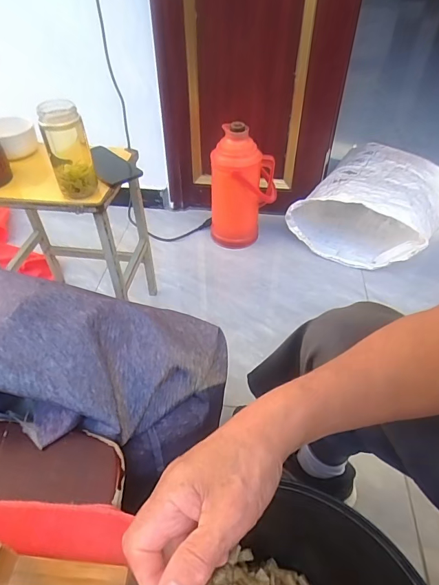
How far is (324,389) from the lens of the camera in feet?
0.958

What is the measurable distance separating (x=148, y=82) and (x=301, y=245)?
67.5cm

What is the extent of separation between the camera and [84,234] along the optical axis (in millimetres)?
1327

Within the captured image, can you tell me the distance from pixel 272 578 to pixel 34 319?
470 mm

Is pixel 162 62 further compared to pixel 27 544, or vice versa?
pixel 162 62

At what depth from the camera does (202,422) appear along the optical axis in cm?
50.5

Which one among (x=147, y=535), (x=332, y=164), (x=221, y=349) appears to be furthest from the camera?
(x=332, y=164)

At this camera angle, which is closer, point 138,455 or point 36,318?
point 36,318

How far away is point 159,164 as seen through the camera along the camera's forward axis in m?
1.325

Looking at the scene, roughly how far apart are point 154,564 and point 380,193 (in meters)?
1.157

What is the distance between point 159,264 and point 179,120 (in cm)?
44.2

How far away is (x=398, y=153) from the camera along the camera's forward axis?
4.914 ft

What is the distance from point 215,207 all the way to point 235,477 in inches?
41.70

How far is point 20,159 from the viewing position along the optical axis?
2.663ft

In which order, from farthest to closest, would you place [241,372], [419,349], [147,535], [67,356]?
[241,372]
[67,356]
[419,349]
[147,535]

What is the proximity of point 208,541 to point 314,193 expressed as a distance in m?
1.179

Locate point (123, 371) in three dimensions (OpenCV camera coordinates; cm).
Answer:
(-11.2, 9.2, 45.7)

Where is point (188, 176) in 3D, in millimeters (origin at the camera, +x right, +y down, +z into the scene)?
(-109, -404, 1364)

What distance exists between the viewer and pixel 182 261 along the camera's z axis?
125.9 centimetres

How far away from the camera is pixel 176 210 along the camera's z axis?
4.802 feet

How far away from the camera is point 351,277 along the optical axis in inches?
47.69

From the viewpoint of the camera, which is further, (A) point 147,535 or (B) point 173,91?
(B) point 173,91

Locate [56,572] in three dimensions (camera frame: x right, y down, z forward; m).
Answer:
(-0.125, 0.214, 0.300)
